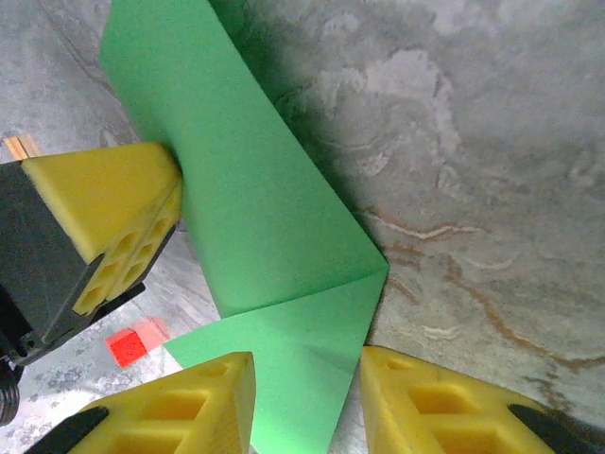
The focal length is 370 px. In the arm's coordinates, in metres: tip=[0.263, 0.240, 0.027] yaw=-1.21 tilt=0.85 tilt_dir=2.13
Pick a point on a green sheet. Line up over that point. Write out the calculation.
Green sheet: pixel (295, 273)
Going straight down, the gripper lands at: (337, 343)
Error right in the image ≈ -0.014 m
Error up in the image ≈ 0.016 m
Image right, in the arm's axes = (cos(yaw), sin(yaw)) = (cos(-1.21), sin(-1.21)) = (0.353, -0.936)
Image up, in the arm's axes = (-sin(yaw), cos(yaw)) = (0.936, 0.353)
Move = error right * image right + error up * image up = -0.014 * (0.353, -0.936) + 0.016 * (0.936, 0.353) = (0.010, 0.019) m
New position = tip + move = (0.263, 0.240) + (0.010, 0.019) = (0.273, 0.259) m
Length of the move = sqrt(0.010^2 + 0.019^2) = 0.021 m
Lined up already (within 0.02 m)? 0.021 >= 0.02, so no
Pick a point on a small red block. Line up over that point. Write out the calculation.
Small red block: pixel (125, 345)
Going straight down, the gripper lands at: (337, 343)
Error right in the image ≈ -0.295 m
Error up in the image ≈ -0.254 m
Image right, in the arm's axes = (cos(yaw), sin(yaw)) = (cos(-1.21), sin(-1.21)) = (0.353, -0.936)
Image up, in the arm's axes = (-sin(yaw), cos(yaw)) = (0.936, 0.353)
Move = error right * image right + error up * image up = -0.295 * (0.353, -0.936) + (-0.254) * (0.936, 0.353) = (-0.342, 0.186) m
New position = tip + move = (0.263, 0.240) + (-0.342, 0.186) = (-0.079, 0.426) m
Length of the move = sqrt((-0.342)^2 + 0.186^2) = 0.389 m
Lined up already (within 0.02 m)? 0.389 >= 0.02, so no
